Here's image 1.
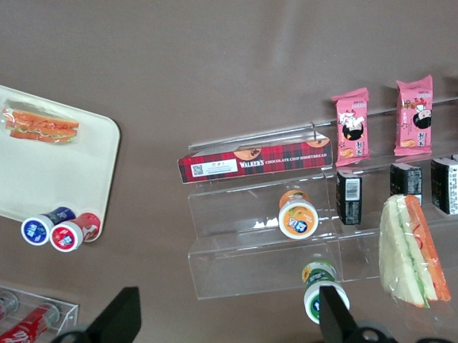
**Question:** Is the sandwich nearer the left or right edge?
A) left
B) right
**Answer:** B)

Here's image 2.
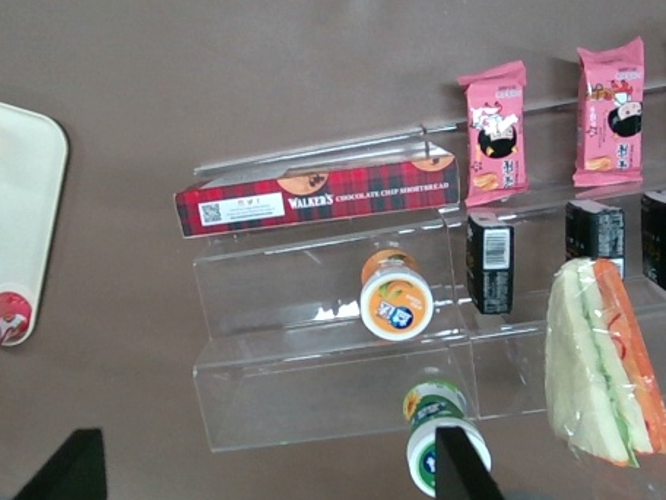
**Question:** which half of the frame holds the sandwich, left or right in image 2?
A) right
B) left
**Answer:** A)

